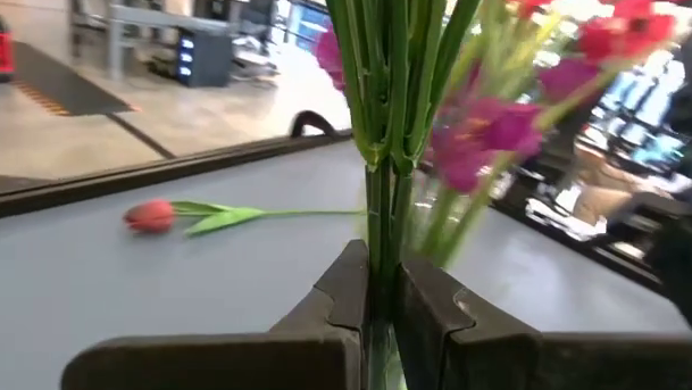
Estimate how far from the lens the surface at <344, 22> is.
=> I'd say 7.8 centimetres.
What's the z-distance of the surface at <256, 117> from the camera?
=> Roughly 340.4 centimetres from the viewpoint.
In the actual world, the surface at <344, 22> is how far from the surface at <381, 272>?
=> Estimated: 5.8 centimetres.
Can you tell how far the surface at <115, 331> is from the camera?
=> Its depth is about 28.0 centimetres.
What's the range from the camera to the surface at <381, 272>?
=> The depth is 9.1 centimetres.
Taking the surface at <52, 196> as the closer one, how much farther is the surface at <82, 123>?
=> Approximately 206.7 centimetres.
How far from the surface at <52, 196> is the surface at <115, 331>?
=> Approximately 18.3 centimetres.
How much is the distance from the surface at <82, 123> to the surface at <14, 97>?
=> Somewhere around 52.6 centimetres.
